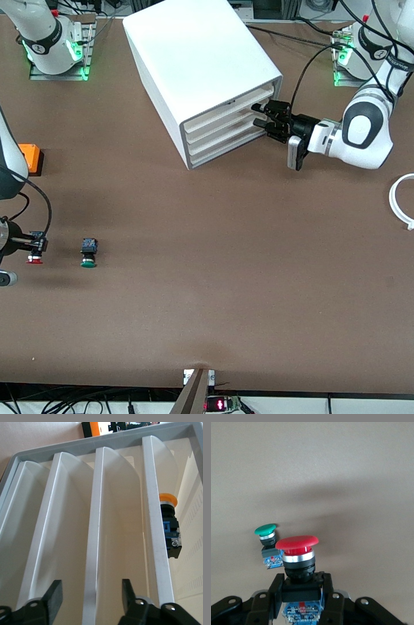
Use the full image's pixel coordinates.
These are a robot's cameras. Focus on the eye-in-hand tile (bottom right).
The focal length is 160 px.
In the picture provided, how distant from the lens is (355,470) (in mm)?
281

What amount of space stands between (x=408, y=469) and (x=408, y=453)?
0.088ft

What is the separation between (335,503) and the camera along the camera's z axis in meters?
0.297

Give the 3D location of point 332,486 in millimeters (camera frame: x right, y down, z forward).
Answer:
(35, -66, 289)

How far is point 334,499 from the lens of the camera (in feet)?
0.968

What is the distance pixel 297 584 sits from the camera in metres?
0.145

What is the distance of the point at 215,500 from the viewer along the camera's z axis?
304 mm

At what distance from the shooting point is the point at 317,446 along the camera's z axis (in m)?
0.274

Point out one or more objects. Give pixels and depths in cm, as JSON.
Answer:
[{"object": "red button", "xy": [297, 556], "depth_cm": 14.4}, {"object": "green button", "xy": [267, 539], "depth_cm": 29.1}]

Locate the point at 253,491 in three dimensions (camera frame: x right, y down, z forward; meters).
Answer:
(-0.107, -0.058, 0.297)

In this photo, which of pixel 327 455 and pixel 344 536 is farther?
pixel 344 536

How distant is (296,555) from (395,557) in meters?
0.254

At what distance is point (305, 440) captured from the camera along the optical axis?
0.272 meters

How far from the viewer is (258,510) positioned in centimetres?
30.6

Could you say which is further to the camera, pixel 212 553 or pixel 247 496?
pixel 212 553

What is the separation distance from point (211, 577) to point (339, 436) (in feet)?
1.225

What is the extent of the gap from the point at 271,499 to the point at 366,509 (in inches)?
6.84
